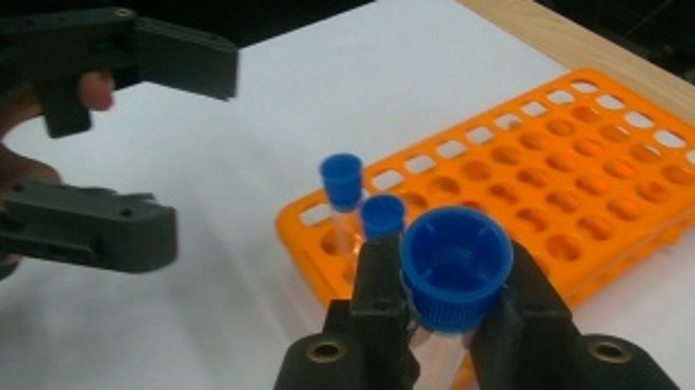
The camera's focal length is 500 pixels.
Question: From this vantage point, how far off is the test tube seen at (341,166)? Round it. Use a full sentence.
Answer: Relative to the camera, the test tube seen at (341,166) sits at a depth of 0.18 meters.

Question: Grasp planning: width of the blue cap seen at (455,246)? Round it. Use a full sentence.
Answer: To fit around the blue cap seen at (455,246), the fingers should spread 0.02 meters.

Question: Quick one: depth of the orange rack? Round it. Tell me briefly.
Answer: The depth at the orange rack is 0.27 meters.

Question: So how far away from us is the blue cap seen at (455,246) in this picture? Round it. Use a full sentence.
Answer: Judging by eye, the blue cap seen at (455,246) is 0.09 meters from the camera.

